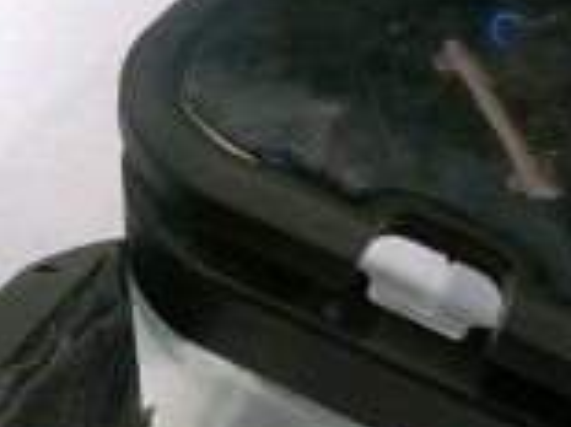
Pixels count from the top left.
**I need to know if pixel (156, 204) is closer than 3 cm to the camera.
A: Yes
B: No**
B: No

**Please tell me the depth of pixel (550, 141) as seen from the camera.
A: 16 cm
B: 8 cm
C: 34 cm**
B: 8 cm

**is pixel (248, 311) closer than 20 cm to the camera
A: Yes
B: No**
A: Yes

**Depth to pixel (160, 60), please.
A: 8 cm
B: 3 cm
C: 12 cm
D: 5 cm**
A: 8 cm

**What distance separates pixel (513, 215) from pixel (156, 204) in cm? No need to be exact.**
3 cm

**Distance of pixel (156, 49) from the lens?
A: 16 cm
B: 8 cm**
B: 8 cm

